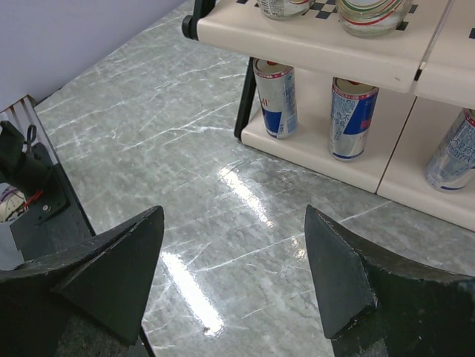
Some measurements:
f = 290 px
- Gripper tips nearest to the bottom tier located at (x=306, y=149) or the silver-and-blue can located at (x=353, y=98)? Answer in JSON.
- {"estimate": "silver-and-blue can"}
